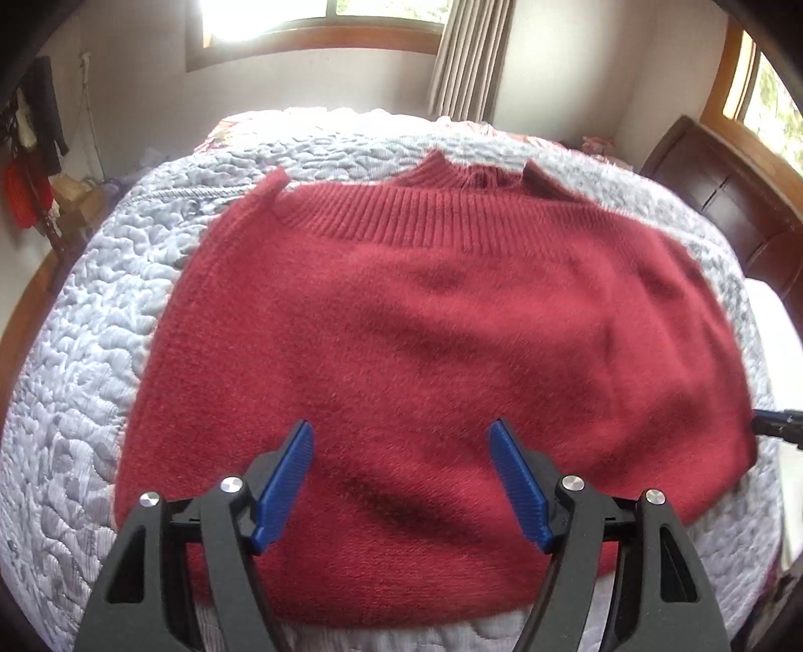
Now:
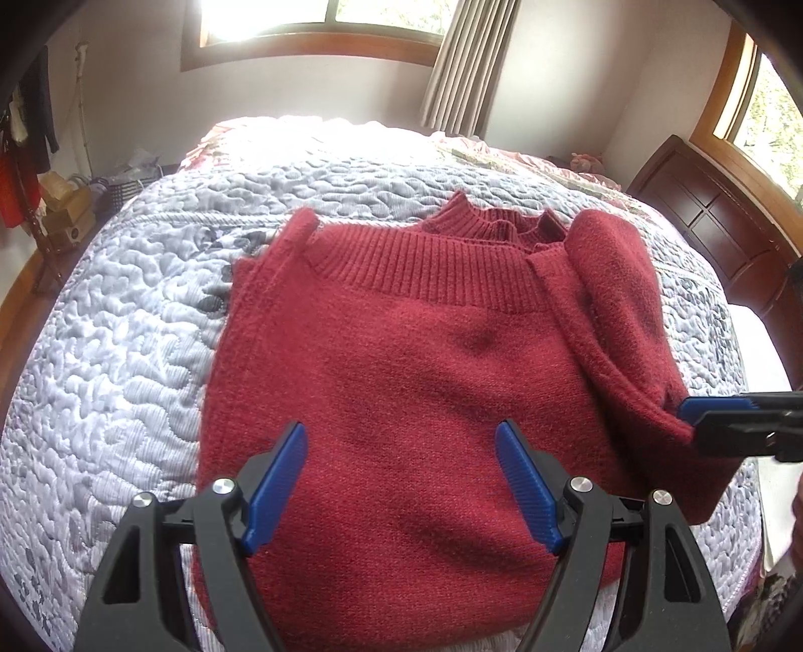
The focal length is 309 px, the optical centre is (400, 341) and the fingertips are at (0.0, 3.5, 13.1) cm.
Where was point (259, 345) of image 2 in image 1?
[208, 281]
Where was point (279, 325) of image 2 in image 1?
[232, 264]
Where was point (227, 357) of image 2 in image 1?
[179, 293]
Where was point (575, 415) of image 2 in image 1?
[556, 359]
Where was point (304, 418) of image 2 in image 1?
[244, 347]
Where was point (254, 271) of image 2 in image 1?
[218, 221]
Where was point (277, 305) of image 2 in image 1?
[233, 247]
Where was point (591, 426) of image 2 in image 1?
[575, 374]
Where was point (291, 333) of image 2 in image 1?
[244, 272]
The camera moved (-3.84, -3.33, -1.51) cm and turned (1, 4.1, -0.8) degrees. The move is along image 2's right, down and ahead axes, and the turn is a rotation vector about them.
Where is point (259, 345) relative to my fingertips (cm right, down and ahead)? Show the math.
In image 1: (208, 281)
Lens distortion: too large to triangulate
Depth ~ 15.0 cm
Right of the camera ~ -7.4 cm
Down from the camera ~ 0.2 cm
From the fingertips = (right, down, depth) - fingertips = (-7.4, 0.2, 15.0) - (0.0, 3.5, 13.1) = (-7.4, -3.3, 1.9) cm
Between the fingers? no
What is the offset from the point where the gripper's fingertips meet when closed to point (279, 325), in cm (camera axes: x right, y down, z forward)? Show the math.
In image 1: (232, 264)
Lens distortion: too large to triangulate
Depth ~ 16.5 cm
Right of the camera ~ -6.9 cm
Down from the camera ~ -0.9 cm
From the fingertips = (right, down, depth) - fingertips = (-6.9, -0.9, 16.5) - (0.0, 3.5, 13.1) = (-6.9, -4.4, 3.4) cm
Between the fingers? no
